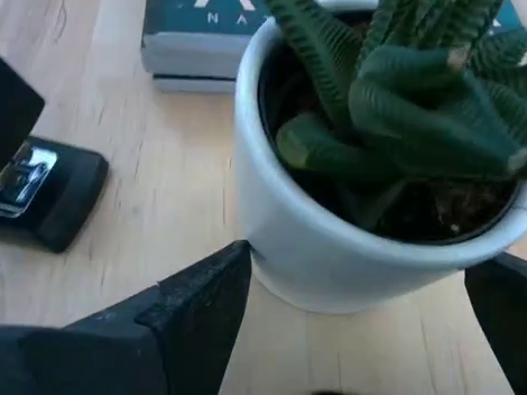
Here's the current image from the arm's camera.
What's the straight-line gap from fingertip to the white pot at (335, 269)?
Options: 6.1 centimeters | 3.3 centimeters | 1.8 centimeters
3.3 centimeters

